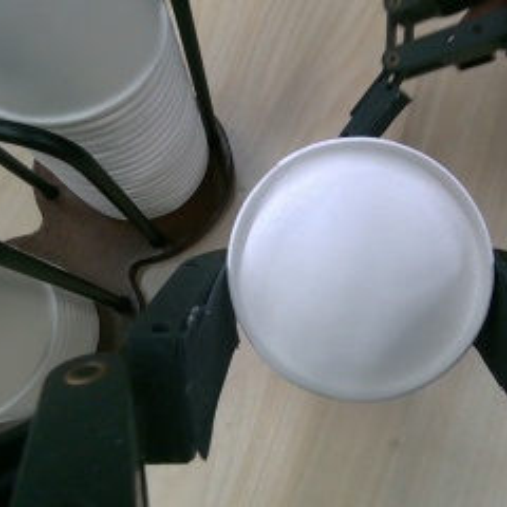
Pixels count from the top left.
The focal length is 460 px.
So the gripper opens to 4 centimeters. Is the white paper cup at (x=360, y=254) too wide for it?
(A) Yes
(B) No

(A)

Assuming the camera doesn't move, which way should the white paper cup be pushed sideways so it sits in the horizontal centre of the image?
(A) left
(B) right

(A)

